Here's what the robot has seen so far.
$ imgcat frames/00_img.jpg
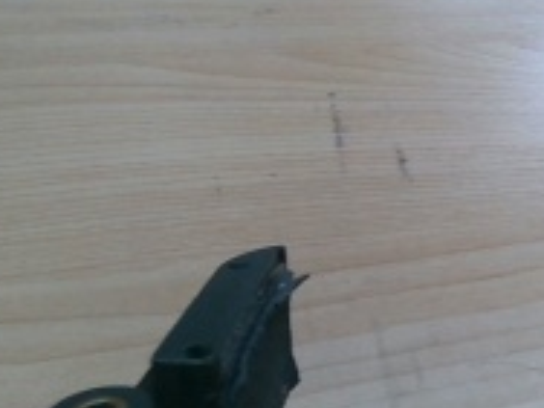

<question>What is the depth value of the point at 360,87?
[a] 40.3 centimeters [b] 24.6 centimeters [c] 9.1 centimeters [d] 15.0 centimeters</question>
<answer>b</answer>
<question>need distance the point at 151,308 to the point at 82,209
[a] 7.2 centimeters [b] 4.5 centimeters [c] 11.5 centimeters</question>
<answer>b</answer>
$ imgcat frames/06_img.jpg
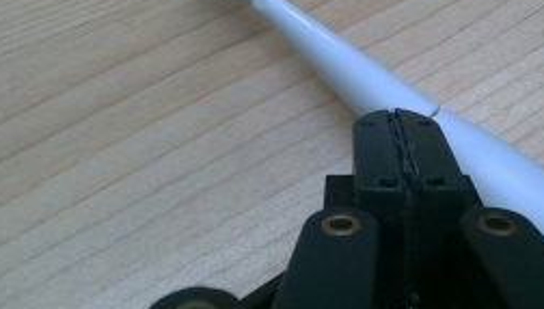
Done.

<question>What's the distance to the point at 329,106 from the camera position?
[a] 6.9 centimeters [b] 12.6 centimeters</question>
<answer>b</answer>
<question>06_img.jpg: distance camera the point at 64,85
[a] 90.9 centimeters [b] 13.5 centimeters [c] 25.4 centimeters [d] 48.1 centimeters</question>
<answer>b</answer>
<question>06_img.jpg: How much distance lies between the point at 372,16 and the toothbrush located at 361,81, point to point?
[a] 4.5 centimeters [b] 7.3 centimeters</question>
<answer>a</answer>
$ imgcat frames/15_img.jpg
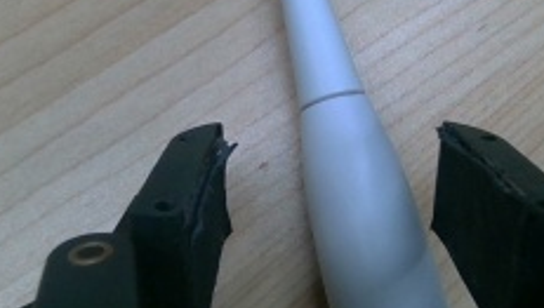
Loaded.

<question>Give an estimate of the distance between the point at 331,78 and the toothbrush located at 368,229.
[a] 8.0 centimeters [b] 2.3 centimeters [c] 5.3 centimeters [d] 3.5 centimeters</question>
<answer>d</answer>
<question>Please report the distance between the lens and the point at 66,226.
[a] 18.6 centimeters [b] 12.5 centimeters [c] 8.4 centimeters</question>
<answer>b</answer>
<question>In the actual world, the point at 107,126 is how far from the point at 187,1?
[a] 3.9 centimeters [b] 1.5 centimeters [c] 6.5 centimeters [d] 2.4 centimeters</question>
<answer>a</answer>
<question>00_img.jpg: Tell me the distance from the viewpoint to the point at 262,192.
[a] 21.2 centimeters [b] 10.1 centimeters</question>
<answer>a</answer>
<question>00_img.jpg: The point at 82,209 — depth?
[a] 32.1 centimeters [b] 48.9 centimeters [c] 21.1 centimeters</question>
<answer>c</answer>
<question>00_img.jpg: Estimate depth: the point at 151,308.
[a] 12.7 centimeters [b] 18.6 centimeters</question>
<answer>b</answer>
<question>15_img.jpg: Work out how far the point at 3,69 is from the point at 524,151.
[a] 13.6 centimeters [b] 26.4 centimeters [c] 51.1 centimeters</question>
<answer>a</answer>
